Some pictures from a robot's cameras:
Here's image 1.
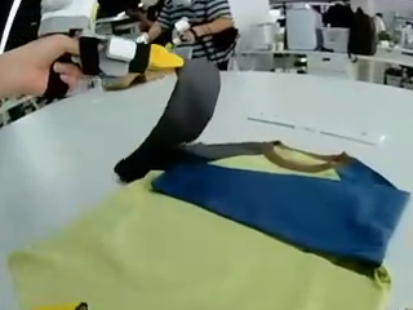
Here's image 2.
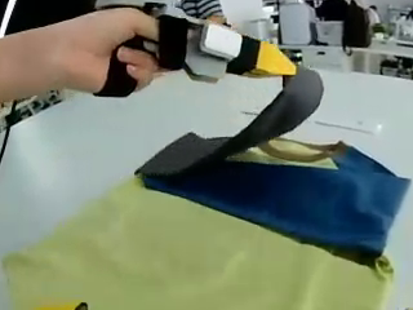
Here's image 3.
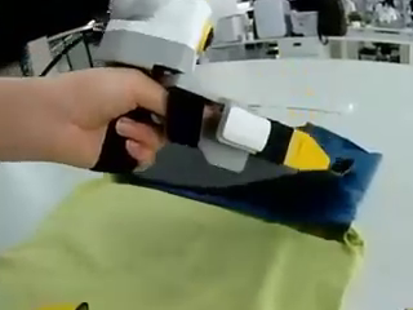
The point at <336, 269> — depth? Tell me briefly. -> About 0.17 m.
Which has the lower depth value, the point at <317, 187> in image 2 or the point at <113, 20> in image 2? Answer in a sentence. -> The point at <113, 20> in image 2 sits closer.
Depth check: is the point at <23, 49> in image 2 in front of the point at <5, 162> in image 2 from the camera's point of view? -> yes
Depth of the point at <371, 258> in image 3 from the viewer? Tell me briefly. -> About 0.16 m.
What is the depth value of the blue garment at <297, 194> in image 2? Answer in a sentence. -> It's 0.29 m away.
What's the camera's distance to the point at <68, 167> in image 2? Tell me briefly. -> Roughly 0.51 m.
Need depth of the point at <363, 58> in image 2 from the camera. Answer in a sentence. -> The point at <363, 58> in image 2 sits about 2.18 m away.
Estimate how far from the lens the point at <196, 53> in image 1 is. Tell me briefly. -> Somewhere near 1.67 m.
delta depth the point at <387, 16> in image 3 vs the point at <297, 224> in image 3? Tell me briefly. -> Looks like 3.75 m.
